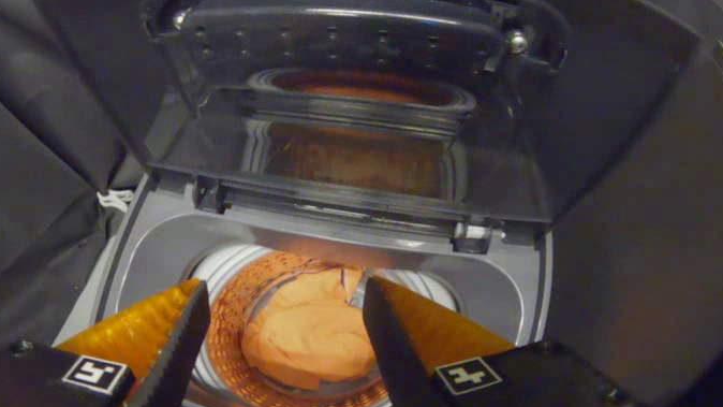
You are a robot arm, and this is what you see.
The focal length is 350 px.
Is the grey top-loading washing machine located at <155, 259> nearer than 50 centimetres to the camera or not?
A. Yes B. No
A. Yes
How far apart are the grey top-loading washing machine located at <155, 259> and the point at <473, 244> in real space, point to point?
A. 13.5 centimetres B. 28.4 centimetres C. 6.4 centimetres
B. 28.4 centimetres
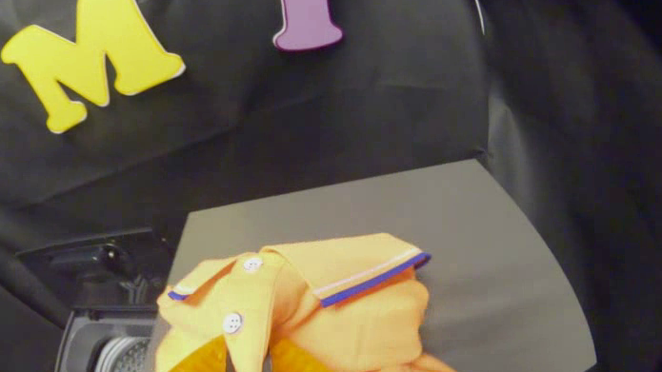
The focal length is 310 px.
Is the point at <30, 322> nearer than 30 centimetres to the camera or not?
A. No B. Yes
A. No
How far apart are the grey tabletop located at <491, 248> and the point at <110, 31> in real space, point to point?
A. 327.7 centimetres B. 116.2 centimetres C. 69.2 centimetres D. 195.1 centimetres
C. 69.2 centimetres
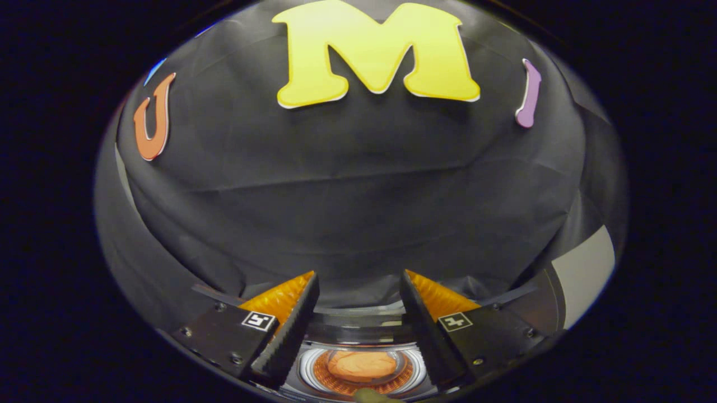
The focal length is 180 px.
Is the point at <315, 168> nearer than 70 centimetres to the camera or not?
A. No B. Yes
B. Yes
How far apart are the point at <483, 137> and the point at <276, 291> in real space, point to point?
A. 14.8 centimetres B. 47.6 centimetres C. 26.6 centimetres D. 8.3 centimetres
B. 47.6 centimetres
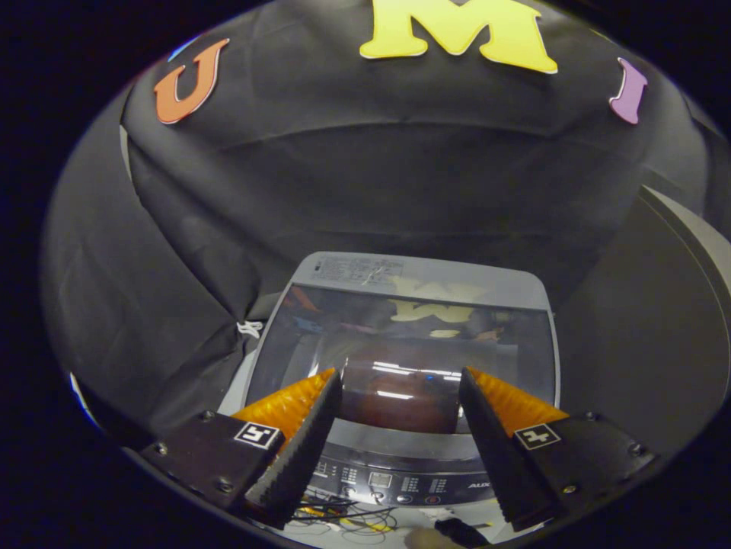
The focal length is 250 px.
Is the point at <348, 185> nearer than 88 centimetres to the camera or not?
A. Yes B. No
A. Yes
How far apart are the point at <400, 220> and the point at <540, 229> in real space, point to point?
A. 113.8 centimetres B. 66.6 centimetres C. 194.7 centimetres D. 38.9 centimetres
D. 38.9 centimetres
